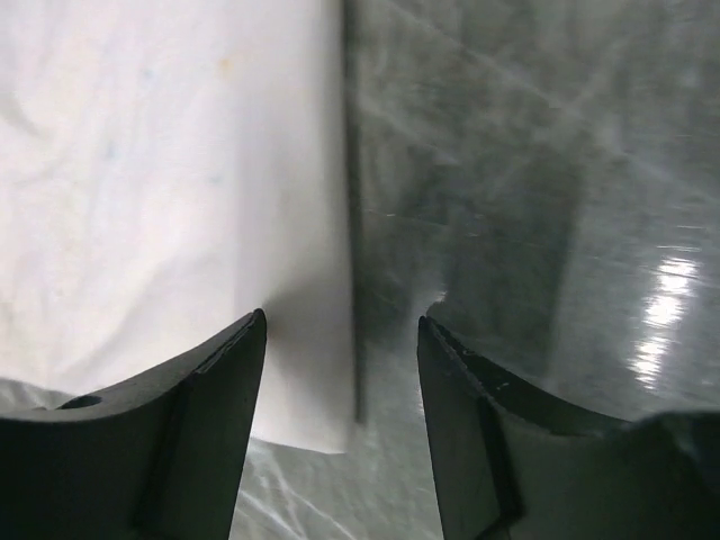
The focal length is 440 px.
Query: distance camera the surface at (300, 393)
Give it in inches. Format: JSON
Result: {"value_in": 6.9}
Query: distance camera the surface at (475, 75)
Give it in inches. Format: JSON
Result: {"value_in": 5.2}
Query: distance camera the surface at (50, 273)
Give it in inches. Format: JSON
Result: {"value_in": 9.1}
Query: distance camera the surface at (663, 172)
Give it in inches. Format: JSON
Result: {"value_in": 4.6}
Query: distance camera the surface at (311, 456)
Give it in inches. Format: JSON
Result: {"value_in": 7.2}
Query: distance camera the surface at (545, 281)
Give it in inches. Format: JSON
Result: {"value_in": 5.3}
